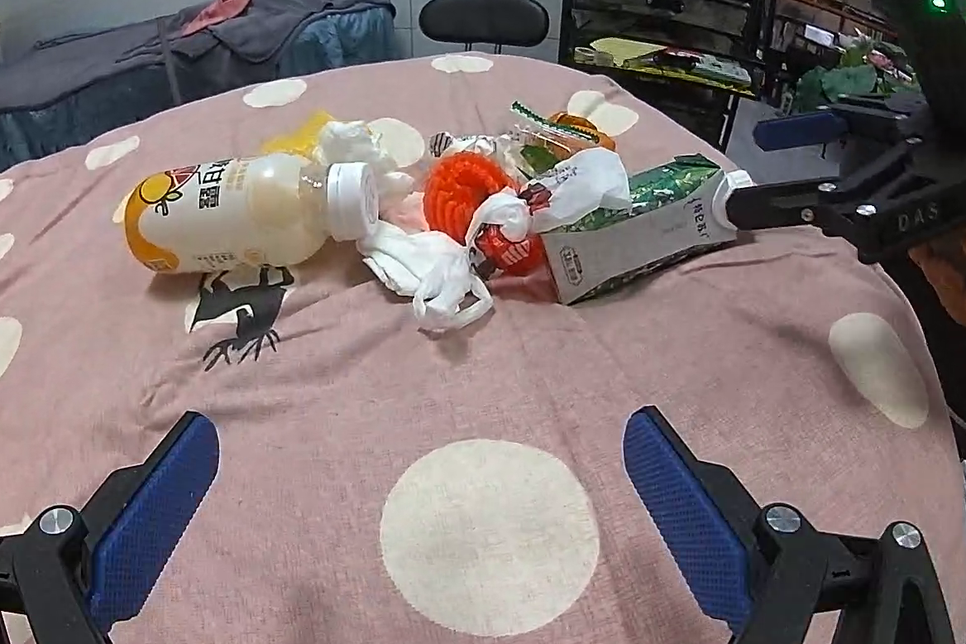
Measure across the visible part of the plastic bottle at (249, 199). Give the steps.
Real size: about 5.5 cm
Opposite edges: (246, 158), (256, 265)
Size in pixels = sqrt((256 - 246)^2 + (265 - 158)^2) = 107 px
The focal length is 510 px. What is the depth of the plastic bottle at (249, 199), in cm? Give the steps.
Depth = focal length * real size / size in pixels = 510 * 5.5 / 107 = 26.2 cm
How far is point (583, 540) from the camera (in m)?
0.137
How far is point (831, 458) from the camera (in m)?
0.135
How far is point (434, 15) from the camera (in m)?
1.133
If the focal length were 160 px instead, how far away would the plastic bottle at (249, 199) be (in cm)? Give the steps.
Depth = focal length * real size / size in pixels = 160 * 5.5 / 107 = 8.2 cm
